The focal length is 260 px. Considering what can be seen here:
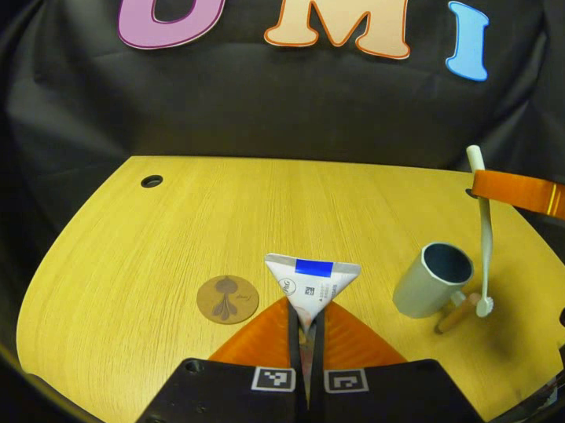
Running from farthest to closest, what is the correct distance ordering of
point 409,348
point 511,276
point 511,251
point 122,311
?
point 511,251
point 511,276
point 122,311
point 409,348

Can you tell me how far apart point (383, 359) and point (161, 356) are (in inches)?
10.72

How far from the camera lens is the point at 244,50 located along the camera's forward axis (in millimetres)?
438

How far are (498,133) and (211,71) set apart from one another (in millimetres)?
898

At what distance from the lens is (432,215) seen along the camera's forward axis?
486 mm

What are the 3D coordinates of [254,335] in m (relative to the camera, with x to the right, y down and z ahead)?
(-0.014, 0.063, 0.101)

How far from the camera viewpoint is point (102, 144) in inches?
21.37

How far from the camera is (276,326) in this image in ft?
0.358

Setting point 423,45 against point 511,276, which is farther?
point 423,45

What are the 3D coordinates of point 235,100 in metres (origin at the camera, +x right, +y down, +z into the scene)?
(-0.116, -0.290, 0.529)

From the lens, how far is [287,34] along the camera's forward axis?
0.412 m

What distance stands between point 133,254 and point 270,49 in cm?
52.9

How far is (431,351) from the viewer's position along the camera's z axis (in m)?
0.229

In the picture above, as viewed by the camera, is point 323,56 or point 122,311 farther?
point 323,56

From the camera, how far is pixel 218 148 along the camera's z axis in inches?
24.36

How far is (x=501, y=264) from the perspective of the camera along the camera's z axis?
0.370 meters

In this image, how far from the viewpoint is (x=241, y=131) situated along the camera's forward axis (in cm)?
58.9

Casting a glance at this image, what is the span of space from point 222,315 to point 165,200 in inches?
12.19

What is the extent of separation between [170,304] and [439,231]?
19.63 inches

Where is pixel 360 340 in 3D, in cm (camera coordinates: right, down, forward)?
(3.2, 6.5, 9.3)

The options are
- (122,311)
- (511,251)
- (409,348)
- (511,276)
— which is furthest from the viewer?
(511,251)

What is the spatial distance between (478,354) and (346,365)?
32.7cm

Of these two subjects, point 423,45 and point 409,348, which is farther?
point 423,45
